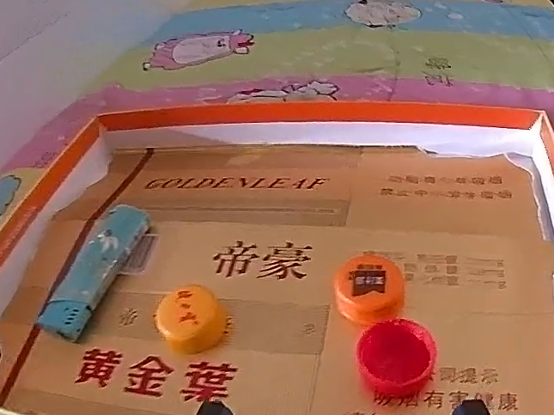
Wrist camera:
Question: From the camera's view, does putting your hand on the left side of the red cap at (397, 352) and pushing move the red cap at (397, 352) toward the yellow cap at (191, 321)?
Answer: no

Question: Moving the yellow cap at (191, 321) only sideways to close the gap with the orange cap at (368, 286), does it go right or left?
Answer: right

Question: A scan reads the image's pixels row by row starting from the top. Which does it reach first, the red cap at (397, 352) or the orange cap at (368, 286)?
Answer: the orange cap

